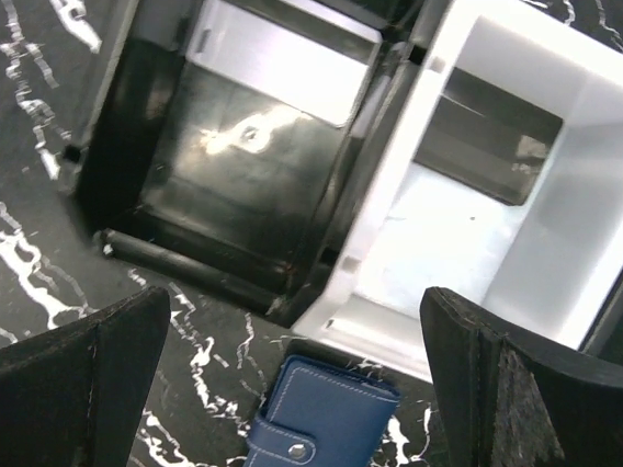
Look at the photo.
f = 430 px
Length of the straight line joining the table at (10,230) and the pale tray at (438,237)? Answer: 25.7 cm or so.
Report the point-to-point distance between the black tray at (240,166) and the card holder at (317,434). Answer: Looks like 16.9 cm.
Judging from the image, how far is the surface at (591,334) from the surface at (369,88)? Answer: Around 16.7 cm, point to point.
